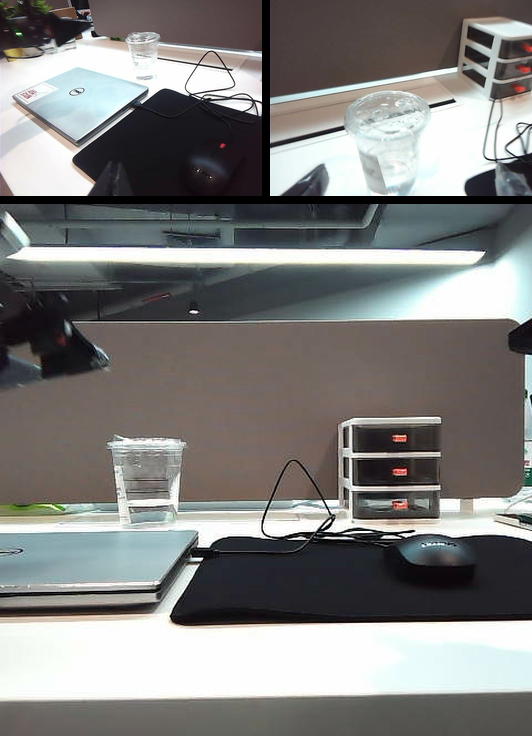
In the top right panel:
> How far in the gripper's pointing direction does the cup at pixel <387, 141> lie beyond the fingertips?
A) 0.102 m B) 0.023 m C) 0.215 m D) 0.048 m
A) 0.102 m
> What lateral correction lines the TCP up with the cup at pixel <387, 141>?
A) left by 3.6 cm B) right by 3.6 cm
A) left by 3.6 cm
